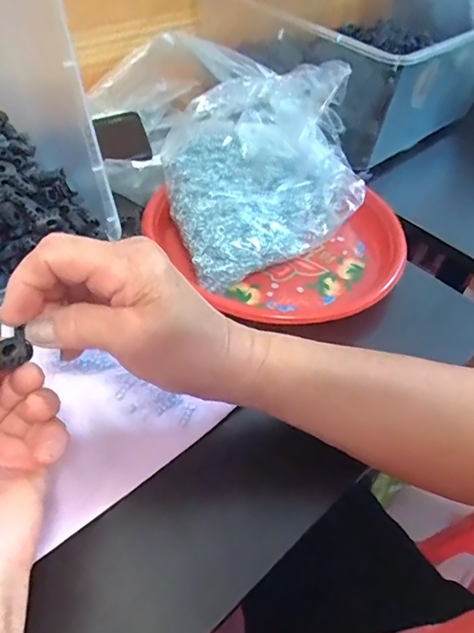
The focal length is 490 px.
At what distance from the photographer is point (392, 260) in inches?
18.74

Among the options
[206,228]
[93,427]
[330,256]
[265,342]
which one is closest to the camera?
[265,342]

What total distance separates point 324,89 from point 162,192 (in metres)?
0.178

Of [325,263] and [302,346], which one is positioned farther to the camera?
[325,263]

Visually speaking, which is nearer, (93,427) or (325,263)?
(93,427)

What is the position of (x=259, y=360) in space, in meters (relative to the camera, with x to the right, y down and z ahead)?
(0.012, 0.024, 0.272)

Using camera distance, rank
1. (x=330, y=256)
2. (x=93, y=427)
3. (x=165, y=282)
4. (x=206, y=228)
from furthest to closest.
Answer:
(x=330, y=256) → (x=206, y=228) → (x=93, y=427) → (x=165, y=282)

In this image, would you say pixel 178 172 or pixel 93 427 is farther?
pixel 178 172

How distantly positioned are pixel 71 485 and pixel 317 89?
14.88 inches

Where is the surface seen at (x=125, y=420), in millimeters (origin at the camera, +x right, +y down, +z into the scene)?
(-79, 73, 346)

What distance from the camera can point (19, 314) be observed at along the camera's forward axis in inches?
9.89

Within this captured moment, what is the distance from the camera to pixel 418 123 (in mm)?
588

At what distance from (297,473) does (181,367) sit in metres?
0.132

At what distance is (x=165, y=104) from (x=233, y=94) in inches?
6.75

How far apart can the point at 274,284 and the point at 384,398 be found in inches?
7.08

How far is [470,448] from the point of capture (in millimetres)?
291

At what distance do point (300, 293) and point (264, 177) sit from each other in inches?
5.35

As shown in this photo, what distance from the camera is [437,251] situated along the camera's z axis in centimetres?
51.0

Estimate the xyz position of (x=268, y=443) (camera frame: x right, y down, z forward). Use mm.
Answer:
(22, 88, 343)

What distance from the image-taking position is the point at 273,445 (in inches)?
13.47

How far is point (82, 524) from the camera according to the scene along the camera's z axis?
0.291 meters

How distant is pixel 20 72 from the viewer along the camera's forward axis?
0.424 meters

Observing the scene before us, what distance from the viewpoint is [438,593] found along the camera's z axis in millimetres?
478
